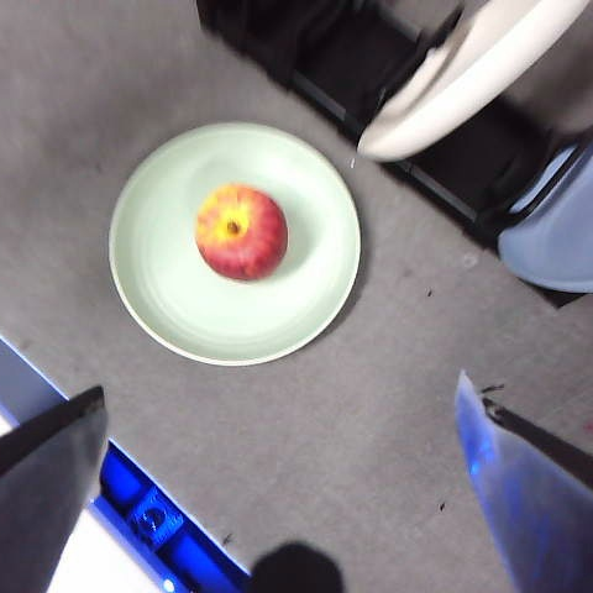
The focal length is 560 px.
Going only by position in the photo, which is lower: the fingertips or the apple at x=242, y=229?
In the photo, the fingertips appear lower than the apple at x=242, y=229.
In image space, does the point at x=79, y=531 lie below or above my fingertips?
In the frame, the point at x=79, y=531 is below the fingertips.
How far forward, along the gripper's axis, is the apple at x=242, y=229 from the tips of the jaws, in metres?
The apple at x=242, y=229: 0.276 metres.
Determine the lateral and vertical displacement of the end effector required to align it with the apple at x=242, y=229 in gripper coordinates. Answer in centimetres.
It's 3.1 centimetres to the left and 2.8 centimetres down.
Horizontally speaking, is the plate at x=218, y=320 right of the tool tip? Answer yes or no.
No.
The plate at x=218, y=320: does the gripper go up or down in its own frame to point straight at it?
To aim directly at the plate at x=218, y=320, the end effector must shift, in its own frame, down.
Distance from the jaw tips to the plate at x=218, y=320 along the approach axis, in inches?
The plate at x=218, y=320: 11.7 inches.
